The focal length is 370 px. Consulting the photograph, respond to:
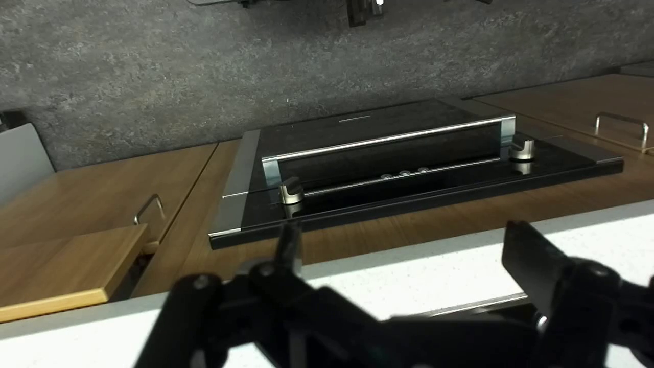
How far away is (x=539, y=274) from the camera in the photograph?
13.1 centimetres

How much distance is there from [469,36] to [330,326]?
1.32 m

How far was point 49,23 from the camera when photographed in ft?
3.56

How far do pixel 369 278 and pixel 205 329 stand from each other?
31.8 centimetres

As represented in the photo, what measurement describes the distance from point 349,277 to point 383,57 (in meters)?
0.97

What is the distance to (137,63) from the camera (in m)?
1.15

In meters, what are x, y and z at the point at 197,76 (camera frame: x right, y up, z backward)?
(-0.411, 0.340, -1.177)

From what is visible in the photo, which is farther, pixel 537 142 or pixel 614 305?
pixel 537 142

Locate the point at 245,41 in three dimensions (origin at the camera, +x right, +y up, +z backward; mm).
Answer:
(-254, 439, -1150)

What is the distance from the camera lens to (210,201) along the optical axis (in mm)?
703

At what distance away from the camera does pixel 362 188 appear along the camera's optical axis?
0.59 meters

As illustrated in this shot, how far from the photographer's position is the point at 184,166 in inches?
37.82

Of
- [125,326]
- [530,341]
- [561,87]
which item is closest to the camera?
[530,341]

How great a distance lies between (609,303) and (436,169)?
0.53 metres

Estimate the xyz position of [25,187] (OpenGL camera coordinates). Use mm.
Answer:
(-888, -8, -1099)

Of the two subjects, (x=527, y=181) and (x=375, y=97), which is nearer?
(x=527, y=181)

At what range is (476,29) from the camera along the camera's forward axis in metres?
1.21

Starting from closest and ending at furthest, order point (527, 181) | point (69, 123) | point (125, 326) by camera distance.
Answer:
point (125, 326), point (527, 181), point (69, 123)

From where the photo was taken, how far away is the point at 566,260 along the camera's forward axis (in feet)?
0.41

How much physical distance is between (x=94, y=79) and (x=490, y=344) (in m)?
1.36

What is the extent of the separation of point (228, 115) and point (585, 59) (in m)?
1.23

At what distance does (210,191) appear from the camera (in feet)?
2.46

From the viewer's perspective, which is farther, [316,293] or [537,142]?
[537,142]
